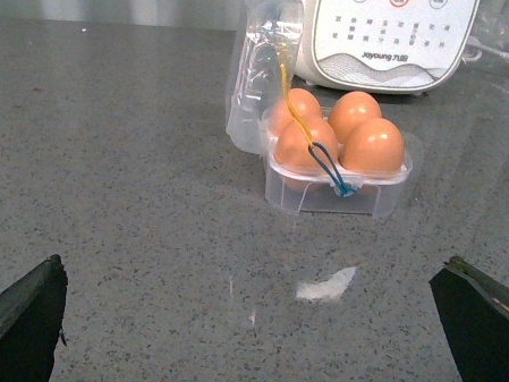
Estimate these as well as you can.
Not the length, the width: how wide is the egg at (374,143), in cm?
3.9
